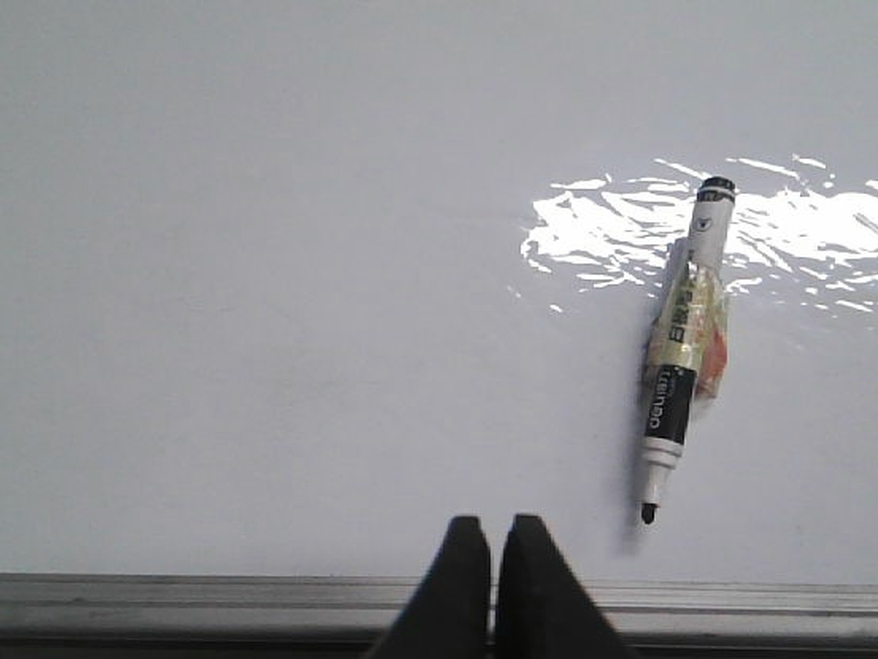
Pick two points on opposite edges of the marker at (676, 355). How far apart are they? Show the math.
Real size ~ 11.8 cm
Opposite edges: (646, 472), (722, 178)
Apparent size = sqrt((722 - 646)**2 + (472 - 178)**2) = 304 px
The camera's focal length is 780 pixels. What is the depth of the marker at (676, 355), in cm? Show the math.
Depth = focal length * real size / apparent size = 780 * 11.8 / 304 = 30.3 cm
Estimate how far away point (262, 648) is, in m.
0.269
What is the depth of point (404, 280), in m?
0.316
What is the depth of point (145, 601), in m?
0.270
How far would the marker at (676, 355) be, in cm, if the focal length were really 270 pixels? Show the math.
Depth = focal length * real size / apparent size = 270 * 11.8 / 304 = 10.5 cm
